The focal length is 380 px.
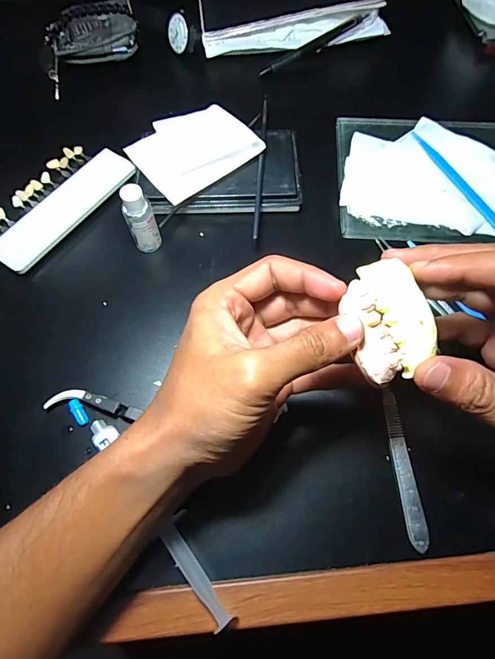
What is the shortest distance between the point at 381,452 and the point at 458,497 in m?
0.055

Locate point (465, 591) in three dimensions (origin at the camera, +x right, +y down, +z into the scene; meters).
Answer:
(0.131, 0.158, 0.227)

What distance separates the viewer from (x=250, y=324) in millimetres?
223

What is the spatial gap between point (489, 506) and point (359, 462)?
0.085 metres

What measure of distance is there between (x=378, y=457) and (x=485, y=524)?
75 millimetres

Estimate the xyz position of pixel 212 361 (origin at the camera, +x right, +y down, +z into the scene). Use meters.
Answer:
(-0.016, 0.015, 0.175)

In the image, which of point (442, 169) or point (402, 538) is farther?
point (442, 169)

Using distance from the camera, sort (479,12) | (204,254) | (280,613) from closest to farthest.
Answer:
1. (280,613)
2. (204,254)
3. (479,12)

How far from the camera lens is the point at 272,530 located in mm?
247

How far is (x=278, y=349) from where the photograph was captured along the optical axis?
17.2 cm

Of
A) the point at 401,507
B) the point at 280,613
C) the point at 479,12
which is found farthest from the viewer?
the point at 479,12

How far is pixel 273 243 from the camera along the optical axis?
0.341m

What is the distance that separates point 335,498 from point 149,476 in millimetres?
137

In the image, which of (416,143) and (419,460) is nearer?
(419,460)

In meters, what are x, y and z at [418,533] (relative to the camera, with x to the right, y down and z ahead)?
(0.109, 0.130, 0.240)

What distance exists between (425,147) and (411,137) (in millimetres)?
17

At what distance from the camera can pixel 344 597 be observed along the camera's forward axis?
224 millimetres

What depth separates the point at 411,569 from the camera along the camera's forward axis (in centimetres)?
23.1

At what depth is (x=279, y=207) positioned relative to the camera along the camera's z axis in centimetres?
34.1

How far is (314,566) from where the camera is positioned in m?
0.237

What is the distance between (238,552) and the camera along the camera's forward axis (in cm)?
24.0

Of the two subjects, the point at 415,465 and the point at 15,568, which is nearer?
the point at 15,568
